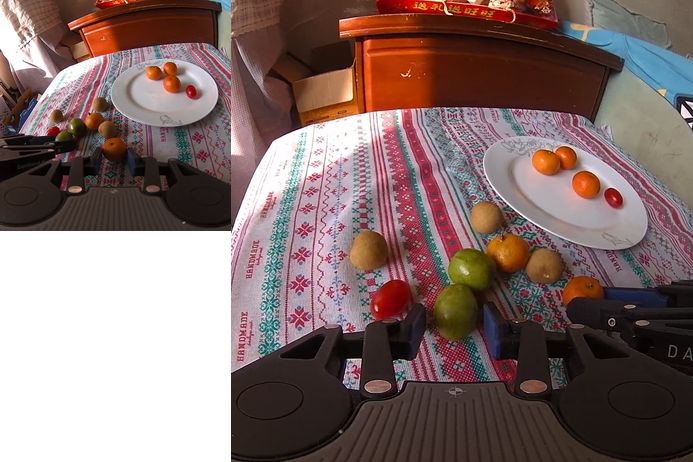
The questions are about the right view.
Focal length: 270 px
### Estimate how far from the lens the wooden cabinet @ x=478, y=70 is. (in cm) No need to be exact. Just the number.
36

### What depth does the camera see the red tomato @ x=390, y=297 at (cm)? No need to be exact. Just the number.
16

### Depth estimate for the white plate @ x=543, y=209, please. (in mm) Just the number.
254

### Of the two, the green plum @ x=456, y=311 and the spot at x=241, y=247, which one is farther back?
spot at x=241, y=247

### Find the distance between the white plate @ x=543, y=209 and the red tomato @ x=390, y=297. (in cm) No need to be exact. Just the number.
17

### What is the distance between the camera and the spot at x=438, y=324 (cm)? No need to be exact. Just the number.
15

